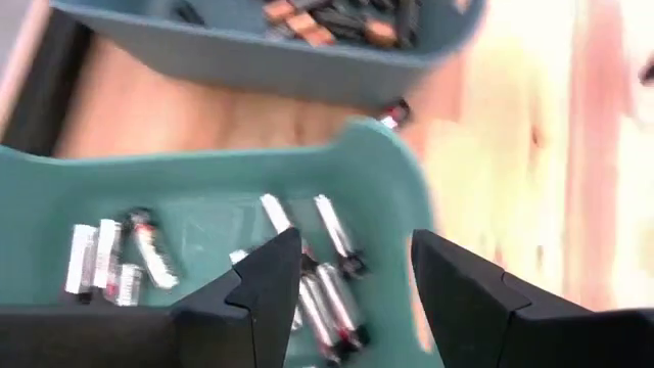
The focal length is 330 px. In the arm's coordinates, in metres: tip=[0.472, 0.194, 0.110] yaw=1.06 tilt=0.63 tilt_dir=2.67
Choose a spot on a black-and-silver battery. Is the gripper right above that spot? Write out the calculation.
Black-and-silver battery: pixel (353, 267)
Spot straight below the gripper: (353, 261)
Error right in the picture ~ 0.000 m
Error up in the picture ~ -0.002 m
Picture right, in the arm's axes = (cos(yaw), sin(yaw)) = (cos(1.06), sin(1.06)) = (0.489, 0.872)
Picture up, in the arm's axes = (-sin(yaw), cos(yaw)) = (-0.872, 0.489)
Move = error right * picture right + error up * picture up = 0.000 * (0.489, 0.872) + (-0.002) * (-0.872, 0.489) = (0.002, -0.001) m
Goal = tip + move = (0.472, 0.194) + (0.002, -0.001) = (0.474, 0.193) m
Distance to move = sqrt(0.002**2 + (-0.001)**2) = 0.002 m
Lined up (within 0.02 m)? 0.002 < 0.02, so yes
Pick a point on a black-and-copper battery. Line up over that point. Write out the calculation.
Black-and-copper battery: pixel (157, 262)
Spot straight below the gripper: (353, 261)
Error right in the picture ~ -0.112 m
Error up in the picture ~ 0.000 m
Picture right, in the arm's axes = (cos(yaw), sin(yaw)) = (cos(1.06), sin(1.06)) = (0.489, 0.872)
Picture up, in the arm's axes = (-sin(yaw), cos(yaw)) = (-0.872, 0.489)
Move = error right * picture right + error up * picture up = -0.112 * (0.489, 0.872) + 0.000 * (-0.872, 0.489) = (-0.055, -0.098) m
Goal = tip + move = (0.472, 0.194) + (-0.055, -0.098) = (0.417, 0.096) m
Distance to move = sqrt((-0.055)**2 + (-0.098)**2) = 0.112 m
Already lined up (within 0.02 m)? 0.112 >= 0.02, so no
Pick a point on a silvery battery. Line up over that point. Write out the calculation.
Silvery battery: pixel (83, 246)
Spot straight below the gripper: (353, 261)
Error right in the picture ~ -0.150 m
Error up in the picture ~ 0.008 m
Picture right, in the arm's axes = (cos(yaw), sin(yaw)) = (cos(1.06), sin(1.06)) = (0.489, 0.872)
Picture up, in the arm's axes = (-sin(yaw), cos(yaw)) = (-0.872, 0.489)
Move = error right * picture right + error up * picture up = -0.150 * (0.489, 0.872) + 0.008 * (-0.872, 0.489) = (-0.080, -0.127) m
Goal = tip + move = (0.472, 0.194) + (-0.080, -0.127) = (0.392, 0.067) m
Distance to move = sqrt((-0.080)**2 + (-0.127)**2) = 0.150 m
Already lined up (within 0.02 m)? 0.150 >= 0.02, so no
